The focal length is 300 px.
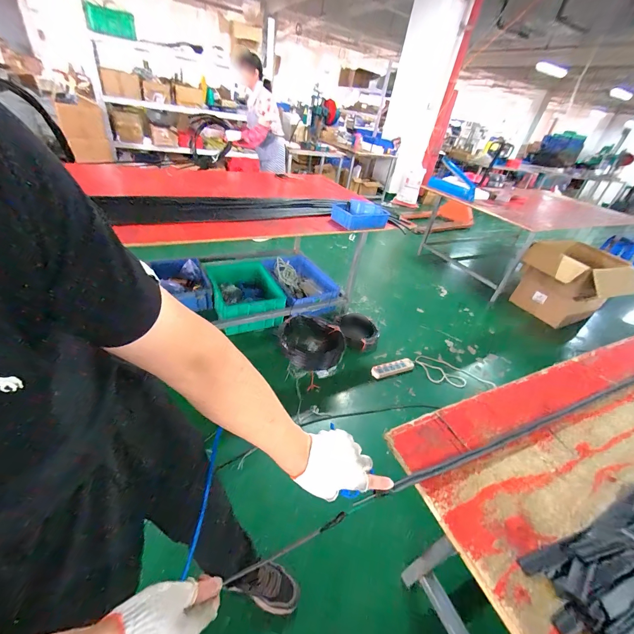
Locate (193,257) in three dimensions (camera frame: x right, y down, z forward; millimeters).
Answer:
(-890, -430, 2124)

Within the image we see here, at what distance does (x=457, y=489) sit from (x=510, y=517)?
0.296 ft

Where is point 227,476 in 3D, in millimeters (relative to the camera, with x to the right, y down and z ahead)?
(-338, 606, 1120)

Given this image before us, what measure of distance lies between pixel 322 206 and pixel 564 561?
5.411 ft

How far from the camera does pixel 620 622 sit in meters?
0.410

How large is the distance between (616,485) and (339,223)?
1.488 meters

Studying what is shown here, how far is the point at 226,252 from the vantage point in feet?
7.762

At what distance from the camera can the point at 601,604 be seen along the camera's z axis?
1.382ft

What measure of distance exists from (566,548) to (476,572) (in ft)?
0.555

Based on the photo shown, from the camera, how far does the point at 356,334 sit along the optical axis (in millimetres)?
1925

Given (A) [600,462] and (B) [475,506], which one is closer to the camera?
(B) [475,506]

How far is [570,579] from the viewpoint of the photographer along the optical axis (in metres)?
0.448

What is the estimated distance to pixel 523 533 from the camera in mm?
502

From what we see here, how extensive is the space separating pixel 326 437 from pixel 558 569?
407 millimetres

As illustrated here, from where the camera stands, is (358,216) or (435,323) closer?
(358,216)

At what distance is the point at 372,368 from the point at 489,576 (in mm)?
1328

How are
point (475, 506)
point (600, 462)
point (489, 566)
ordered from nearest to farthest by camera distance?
point (489, 566) → point (475, 506) → point (600, 462)

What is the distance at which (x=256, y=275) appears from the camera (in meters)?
2.122

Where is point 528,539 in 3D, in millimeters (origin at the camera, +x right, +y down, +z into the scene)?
(354, 373, 494)

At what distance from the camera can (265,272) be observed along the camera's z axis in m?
2.116

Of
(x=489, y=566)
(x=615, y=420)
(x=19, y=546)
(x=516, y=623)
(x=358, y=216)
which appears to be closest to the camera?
(x=19, y=546)

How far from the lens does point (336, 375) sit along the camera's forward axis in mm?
1811

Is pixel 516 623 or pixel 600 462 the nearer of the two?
pixel 516 623
